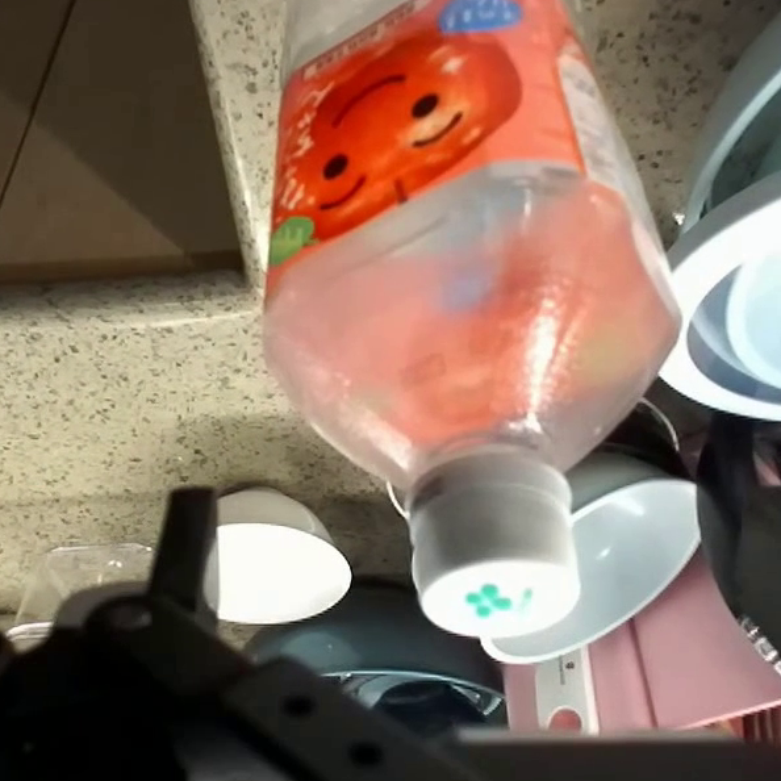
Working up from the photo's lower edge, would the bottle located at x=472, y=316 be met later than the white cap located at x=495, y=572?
yes

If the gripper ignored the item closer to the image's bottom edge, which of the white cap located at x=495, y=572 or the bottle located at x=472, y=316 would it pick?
the bottle

